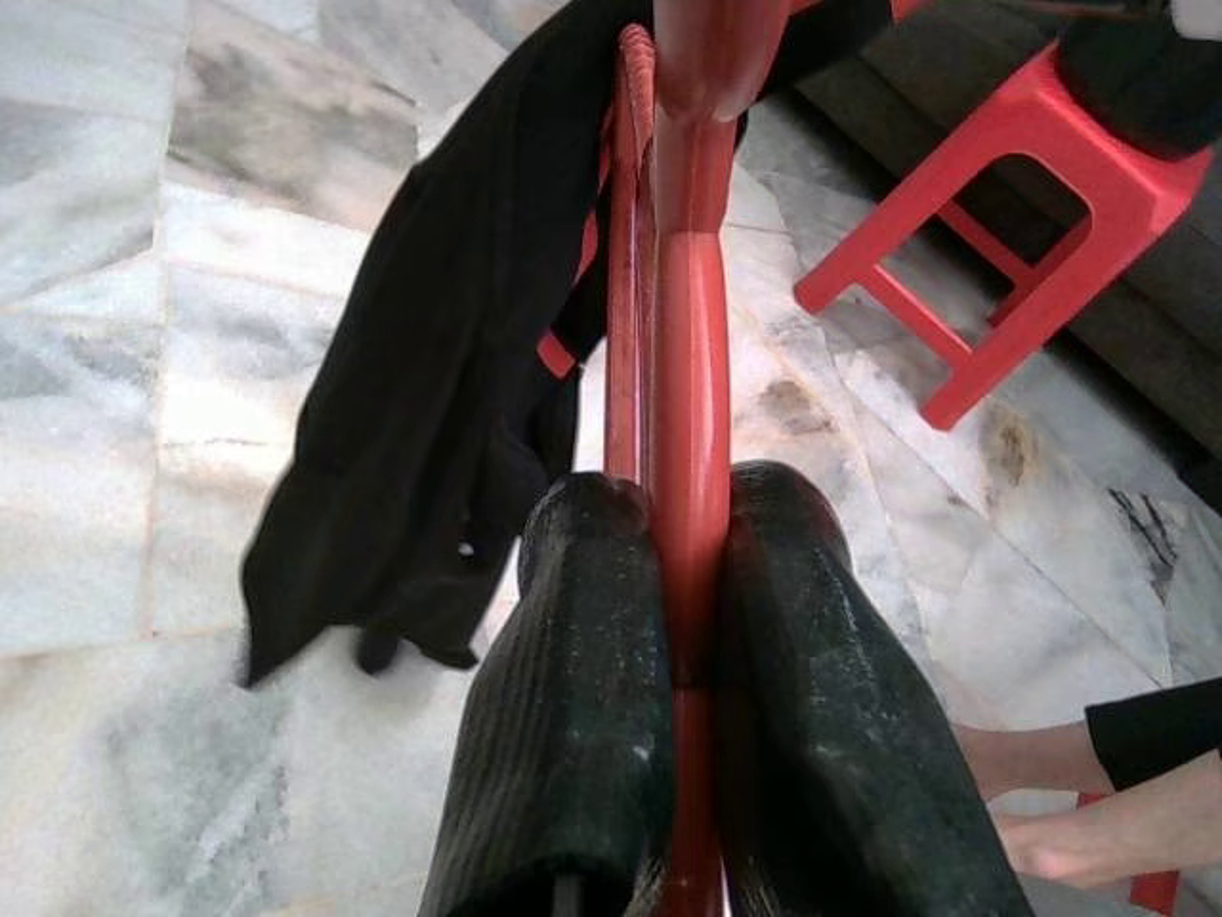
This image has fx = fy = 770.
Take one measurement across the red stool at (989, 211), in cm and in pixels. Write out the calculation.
Physical span: about 29.4 cm
Endpoints: (932, 153), (1081, 306)
Span in the image = sqrt((1081 - 932)^2 + (306 - 153)^2) = 214 px
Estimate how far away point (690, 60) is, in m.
0.071
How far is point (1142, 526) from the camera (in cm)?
134.2
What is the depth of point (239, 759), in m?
0.679
